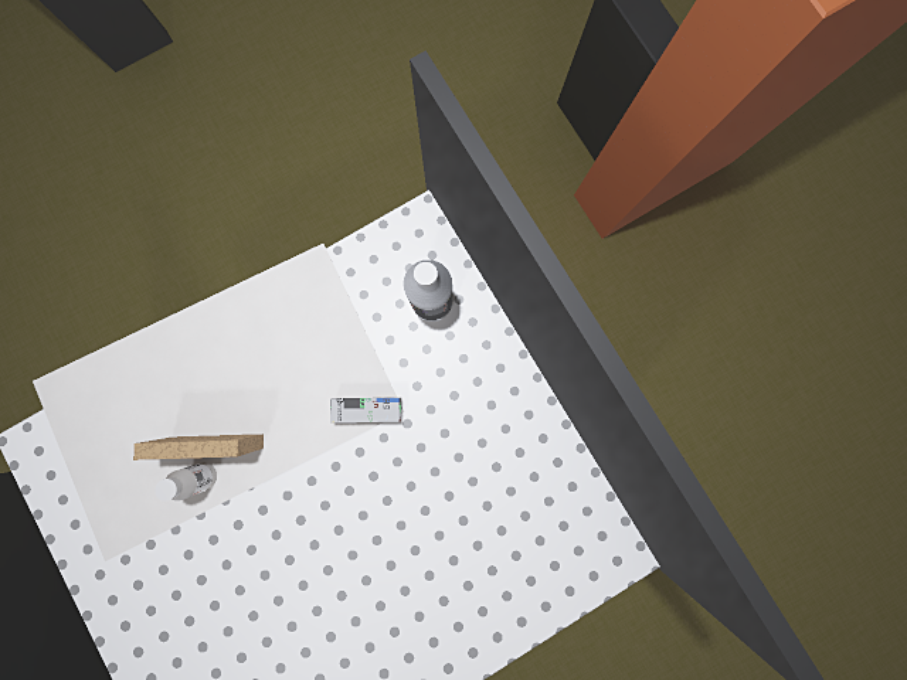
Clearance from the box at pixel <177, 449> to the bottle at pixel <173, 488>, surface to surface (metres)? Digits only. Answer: 0.019
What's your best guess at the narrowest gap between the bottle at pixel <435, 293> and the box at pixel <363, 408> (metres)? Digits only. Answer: 0.133
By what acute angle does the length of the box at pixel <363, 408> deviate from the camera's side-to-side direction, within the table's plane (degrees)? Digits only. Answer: 1
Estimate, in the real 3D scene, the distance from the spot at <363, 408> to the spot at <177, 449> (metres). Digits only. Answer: 0.264
